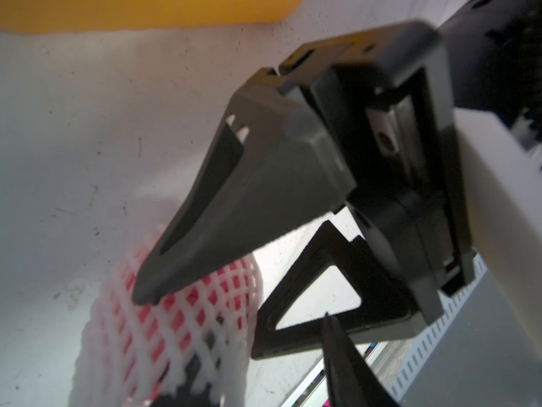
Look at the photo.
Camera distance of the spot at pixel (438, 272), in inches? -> 3.2 in.
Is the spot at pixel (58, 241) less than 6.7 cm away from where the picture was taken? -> No.
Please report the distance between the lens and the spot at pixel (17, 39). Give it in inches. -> 5.0 in.
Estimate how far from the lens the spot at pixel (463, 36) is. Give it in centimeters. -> 7.7 cm.
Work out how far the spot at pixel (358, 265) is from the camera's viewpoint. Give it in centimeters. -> 11.4 cm.
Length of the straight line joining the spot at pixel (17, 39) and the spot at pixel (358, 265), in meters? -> 0.214 m.
